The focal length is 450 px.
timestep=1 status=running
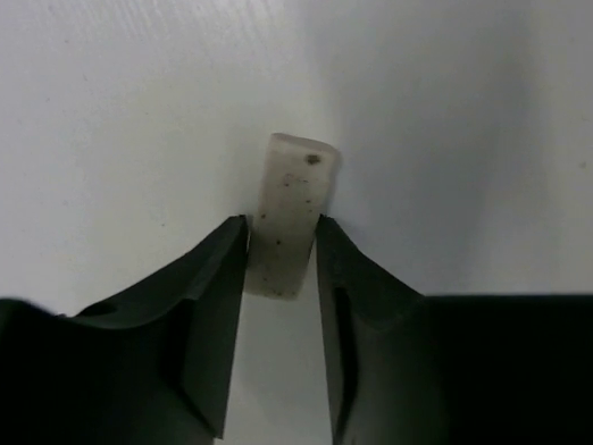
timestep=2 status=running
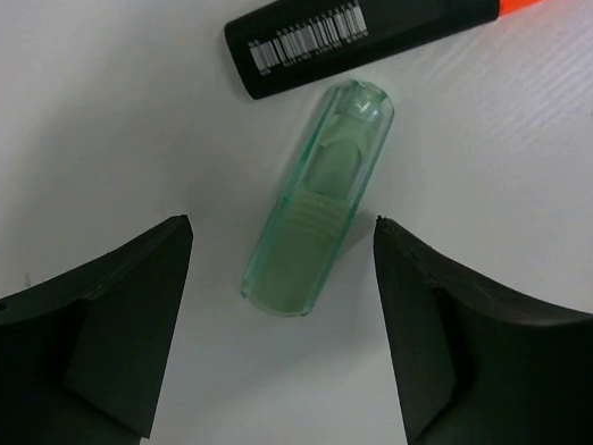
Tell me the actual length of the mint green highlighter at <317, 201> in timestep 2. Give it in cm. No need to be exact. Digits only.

8

